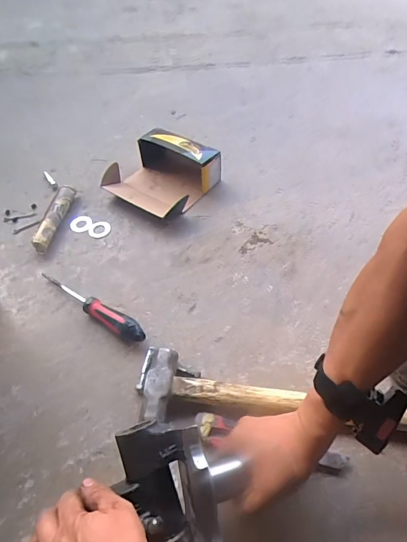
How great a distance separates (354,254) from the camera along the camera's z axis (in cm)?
65.1

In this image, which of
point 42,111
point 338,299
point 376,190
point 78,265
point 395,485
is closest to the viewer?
point 395,485

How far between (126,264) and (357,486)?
472 mm

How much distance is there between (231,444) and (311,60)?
1.140m

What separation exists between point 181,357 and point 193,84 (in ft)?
2.526

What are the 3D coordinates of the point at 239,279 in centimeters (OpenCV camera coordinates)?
(6.1, 1.4, 63.5)

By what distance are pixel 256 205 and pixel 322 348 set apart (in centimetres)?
31.5

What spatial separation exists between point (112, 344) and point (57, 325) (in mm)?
104

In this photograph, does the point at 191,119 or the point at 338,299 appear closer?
the point at 338,299

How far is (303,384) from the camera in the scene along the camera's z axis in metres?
0.517

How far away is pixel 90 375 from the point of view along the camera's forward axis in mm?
541

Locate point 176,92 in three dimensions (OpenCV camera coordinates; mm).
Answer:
(-70, -459, 950)

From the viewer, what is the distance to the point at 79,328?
58.5cm

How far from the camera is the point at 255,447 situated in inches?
15.42

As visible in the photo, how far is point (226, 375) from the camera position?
1.743ft

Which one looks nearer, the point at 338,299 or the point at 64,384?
the point at 64,384

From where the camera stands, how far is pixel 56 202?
70.5 centimetres

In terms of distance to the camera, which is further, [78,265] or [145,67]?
[145,67]

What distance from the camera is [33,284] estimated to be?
639mm

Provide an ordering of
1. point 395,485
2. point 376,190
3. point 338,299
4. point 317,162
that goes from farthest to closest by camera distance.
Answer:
point 317,162 → point 376,190 → point 338,299 → point 395,485

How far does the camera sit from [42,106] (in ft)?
3.379

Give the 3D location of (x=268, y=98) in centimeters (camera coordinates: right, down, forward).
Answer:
(17.6, -46.6, 100.0)

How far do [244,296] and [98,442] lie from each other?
1.002ft
